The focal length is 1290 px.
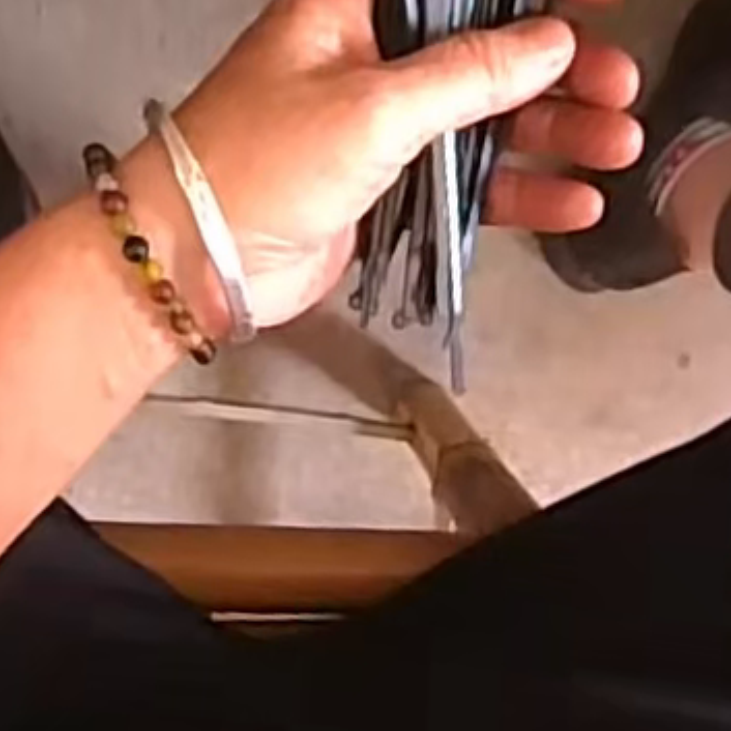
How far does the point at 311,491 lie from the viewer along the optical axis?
0.821 metres

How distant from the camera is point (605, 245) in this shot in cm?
77.8

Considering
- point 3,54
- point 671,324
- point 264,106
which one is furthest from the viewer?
point 671,324

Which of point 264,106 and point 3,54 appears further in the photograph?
point 3,54

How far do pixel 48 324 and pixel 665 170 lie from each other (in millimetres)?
481

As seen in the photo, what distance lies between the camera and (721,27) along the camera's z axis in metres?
0.759

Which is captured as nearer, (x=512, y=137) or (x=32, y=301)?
(x=32, y=301)

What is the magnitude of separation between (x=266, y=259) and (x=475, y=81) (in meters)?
0.065

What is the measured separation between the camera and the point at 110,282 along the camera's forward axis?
0.298 metres

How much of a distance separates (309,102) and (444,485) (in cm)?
38.7

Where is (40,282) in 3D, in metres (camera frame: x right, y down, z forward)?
(-0.075, -0.019, 0.296)

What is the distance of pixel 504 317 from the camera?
2.689ft

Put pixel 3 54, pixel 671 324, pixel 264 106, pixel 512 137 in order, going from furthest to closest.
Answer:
pixel 671 324 > pixel 3 54 > pixel 512 137 > pixel 264 106

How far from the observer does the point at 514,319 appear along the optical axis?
822 mm

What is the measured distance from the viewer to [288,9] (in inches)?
12.12

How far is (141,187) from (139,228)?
0.033ft

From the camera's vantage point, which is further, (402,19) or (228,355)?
(228,355)

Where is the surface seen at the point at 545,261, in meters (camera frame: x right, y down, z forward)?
(0.112, -0.065, 0.809)

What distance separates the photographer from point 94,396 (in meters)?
0.315

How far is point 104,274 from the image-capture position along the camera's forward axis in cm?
29.6

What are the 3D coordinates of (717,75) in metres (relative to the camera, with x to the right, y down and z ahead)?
(0.207, -0.171, 0.763)

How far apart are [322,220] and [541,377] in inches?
21.51

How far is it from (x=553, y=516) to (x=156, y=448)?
1.189 feet
